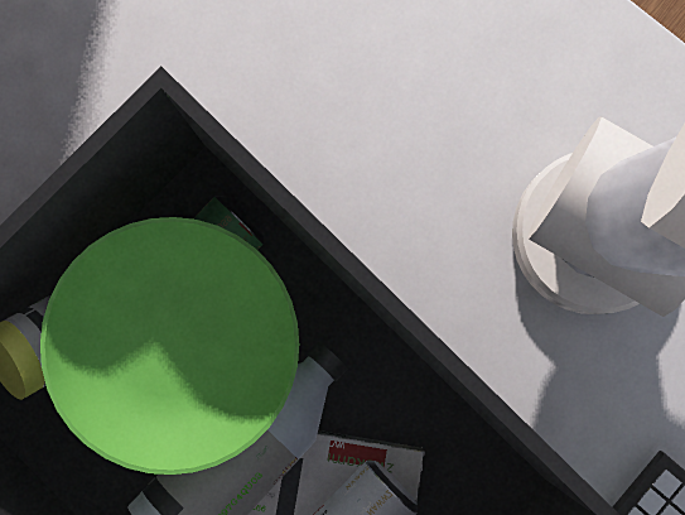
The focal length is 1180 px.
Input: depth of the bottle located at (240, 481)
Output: Roughly 82.7 centimetres.
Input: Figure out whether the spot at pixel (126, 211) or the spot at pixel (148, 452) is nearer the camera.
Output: The spot at pixel (148, 452).
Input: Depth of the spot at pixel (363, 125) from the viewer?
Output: Roughly 95.5 centimetres.
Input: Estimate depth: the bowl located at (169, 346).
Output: Roughly 81.7 centimetres.
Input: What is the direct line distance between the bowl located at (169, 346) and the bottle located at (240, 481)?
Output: Roughly 10.7 centimetres.
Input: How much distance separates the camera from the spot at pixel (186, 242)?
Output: Roughly 80.9 centimetres.
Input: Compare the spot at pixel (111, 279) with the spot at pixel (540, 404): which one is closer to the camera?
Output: The spot at pixel (111, 279).
